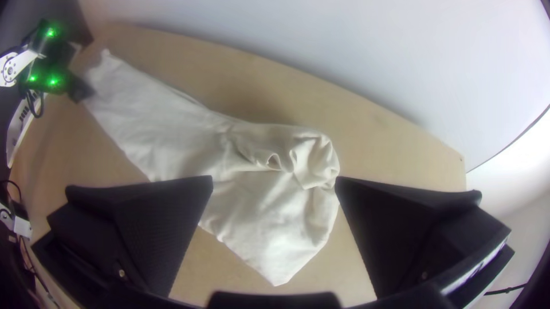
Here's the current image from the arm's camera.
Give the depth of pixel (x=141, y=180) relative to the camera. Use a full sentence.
From the lens, pixel (x=141, y=180) is about 0.240 m away.
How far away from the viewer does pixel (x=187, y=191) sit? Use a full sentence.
Pixel (x=187, y=191) is at a depth of 0.078 m.
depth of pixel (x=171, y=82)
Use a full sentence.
Looking through the camera, pixel (x=171, y=82) is about 0.342 m away.
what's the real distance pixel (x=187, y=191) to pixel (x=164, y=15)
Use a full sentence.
Going straight from pixel (x=187, y=191) to pixel (x=164, y=15) covers 0.705 m.
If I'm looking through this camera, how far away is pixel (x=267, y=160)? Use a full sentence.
Along the camera's viewing axis, pixel (x=267, y=160) is 0.237 m out.
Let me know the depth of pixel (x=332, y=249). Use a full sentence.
Measured from the camera, pixel (x=332, y=249) is 0.229 m away.
